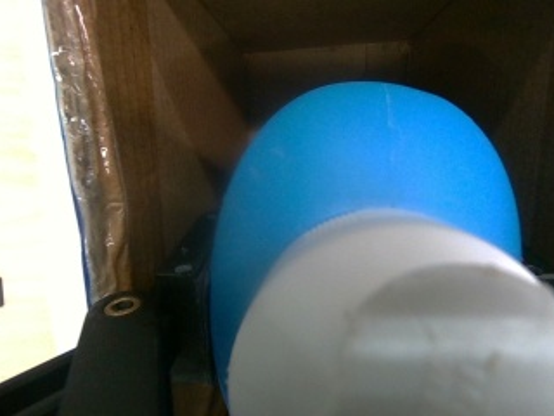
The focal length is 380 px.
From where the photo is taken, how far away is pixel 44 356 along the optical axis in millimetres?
273

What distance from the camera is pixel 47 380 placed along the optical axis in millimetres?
77

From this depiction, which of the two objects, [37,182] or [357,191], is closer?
[357,191]

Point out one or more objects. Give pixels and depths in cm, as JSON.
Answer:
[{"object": "blue bottle", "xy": [369, 203], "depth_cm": 7.7}]

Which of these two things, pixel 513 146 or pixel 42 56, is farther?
pixel 42 56

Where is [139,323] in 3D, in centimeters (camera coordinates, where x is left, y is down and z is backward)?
(2.6, 2.1, -7.2)

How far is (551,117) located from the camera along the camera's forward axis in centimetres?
8.4

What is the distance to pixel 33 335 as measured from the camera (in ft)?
0.890

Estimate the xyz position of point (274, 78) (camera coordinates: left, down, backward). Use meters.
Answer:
(0.001, -0.072, -0.211)

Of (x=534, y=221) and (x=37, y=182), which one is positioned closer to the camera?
(x=534, y=221)

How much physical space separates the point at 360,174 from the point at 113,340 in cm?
5.7

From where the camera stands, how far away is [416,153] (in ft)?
0.261

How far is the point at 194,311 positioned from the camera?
8.2cm

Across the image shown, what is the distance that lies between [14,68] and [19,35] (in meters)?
0.020

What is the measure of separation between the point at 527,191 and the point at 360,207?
0.147 ft

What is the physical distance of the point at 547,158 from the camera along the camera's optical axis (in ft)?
0.282

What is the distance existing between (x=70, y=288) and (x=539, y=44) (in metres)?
0.284

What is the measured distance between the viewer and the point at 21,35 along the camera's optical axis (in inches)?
9.27
